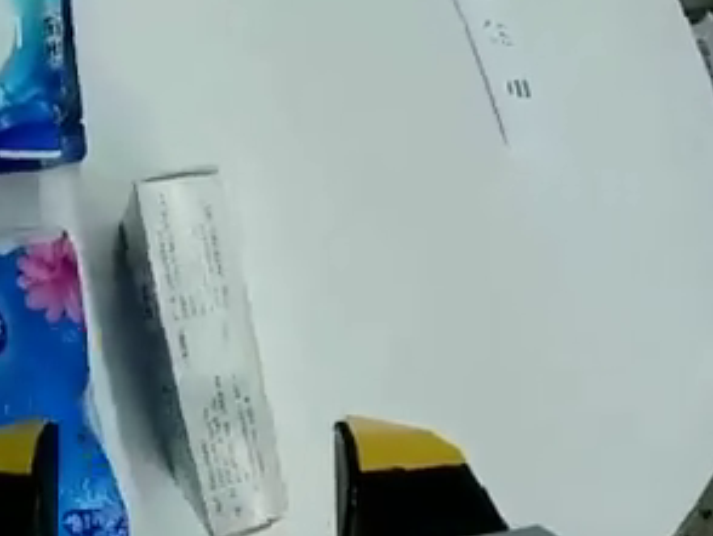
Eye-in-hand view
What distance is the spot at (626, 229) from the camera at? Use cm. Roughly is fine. 39 cm
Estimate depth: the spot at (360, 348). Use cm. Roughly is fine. 25 cm
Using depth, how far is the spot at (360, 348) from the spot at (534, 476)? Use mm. 172 mm
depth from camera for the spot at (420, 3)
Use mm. 298 mm
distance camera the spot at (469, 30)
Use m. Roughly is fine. 0.32 m
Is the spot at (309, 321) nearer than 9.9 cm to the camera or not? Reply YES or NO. NO
